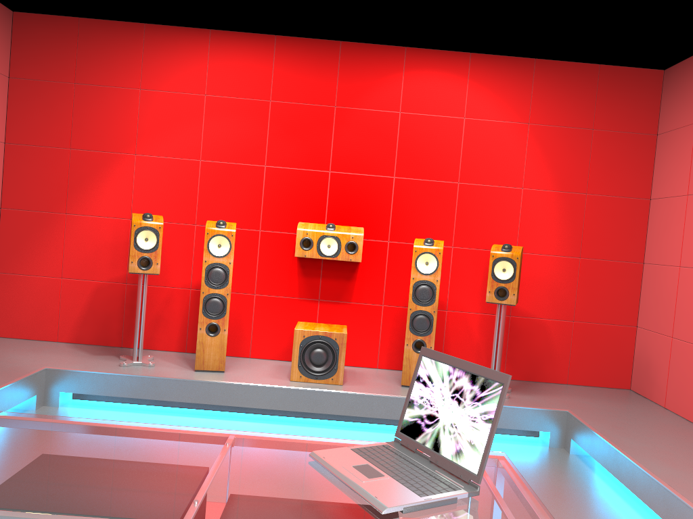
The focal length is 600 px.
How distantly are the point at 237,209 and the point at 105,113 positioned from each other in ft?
4.07

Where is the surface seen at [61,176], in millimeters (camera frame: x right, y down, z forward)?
(-2187, -642, 4612)

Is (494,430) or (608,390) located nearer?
(494,430)

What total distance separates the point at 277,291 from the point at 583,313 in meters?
2.39

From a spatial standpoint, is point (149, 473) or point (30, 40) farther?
point (30, 40)

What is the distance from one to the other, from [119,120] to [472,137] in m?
2.72

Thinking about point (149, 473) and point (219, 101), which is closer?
point (149, 473)

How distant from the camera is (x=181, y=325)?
467 cm

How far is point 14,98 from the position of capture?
15.0 feet

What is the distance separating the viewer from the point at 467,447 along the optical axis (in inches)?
57.0

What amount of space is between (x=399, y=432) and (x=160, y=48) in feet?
12.9

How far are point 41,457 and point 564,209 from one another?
413cm

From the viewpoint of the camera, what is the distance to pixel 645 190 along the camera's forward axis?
466 centimetres

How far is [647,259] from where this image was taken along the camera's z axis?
463 cm

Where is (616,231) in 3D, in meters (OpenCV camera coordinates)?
(2.10, -0.22, 4.67)

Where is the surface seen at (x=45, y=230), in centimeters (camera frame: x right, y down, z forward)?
(-232, -22, 463)

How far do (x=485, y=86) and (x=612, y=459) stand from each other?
280 cm

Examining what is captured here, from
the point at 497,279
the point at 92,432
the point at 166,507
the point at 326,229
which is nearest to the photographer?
the point at 166,507

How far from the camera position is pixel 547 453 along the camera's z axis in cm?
380

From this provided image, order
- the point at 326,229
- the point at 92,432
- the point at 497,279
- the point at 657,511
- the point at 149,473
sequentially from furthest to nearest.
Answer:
the point at 326,229 → the point at 497,279 → the point at 657,511 → the point at 92,432 → the point at 149,473

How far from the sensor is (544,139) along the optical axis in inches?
183

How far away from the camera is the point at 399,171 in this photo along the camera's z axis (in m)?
4.64

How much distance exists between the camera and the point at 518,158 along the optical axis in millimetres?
4637
